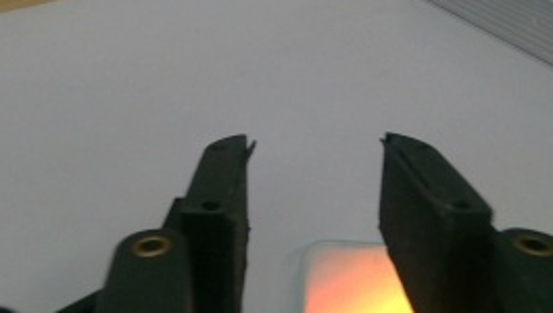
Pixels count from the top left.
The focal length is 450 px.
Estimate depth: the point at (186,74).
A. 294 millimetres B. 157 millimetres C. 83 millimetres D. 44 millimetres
A
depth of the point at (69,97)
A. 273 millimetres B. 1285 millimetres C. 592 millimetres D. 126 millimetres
A
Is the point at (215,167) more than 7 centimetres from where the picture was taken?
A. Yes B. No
A
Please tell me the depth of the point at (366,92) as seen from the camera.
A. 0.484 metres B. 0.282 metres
B
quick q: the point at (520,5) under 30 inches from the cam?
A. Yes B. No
A
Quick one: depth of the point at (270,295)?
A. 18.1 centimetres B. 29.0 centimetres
A
